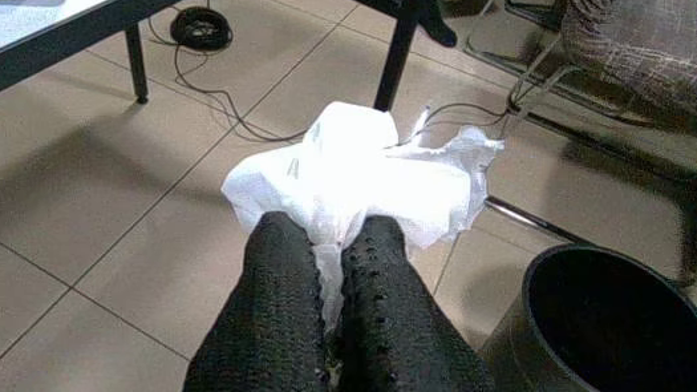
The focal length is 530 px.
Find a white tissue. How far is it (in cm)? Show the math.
Location: (348, 173)
Opposite edges: (320, 114), (419, 247)
Apparent size = √((419 − 320)² + (247 − 114)²) = 166 px
Real size ≈ 3.0 cm
Depth = focal length × real size ÷ apparent size = 530 × 3.0 ÷ 166 = 9.6 cm
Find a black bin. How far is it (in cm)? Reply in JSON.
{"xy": [563, 386], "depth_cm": 64.1}
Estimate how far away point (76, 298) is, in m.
0.879
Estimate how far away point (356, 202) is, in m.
0.088
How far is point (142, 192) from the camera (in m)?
1.042
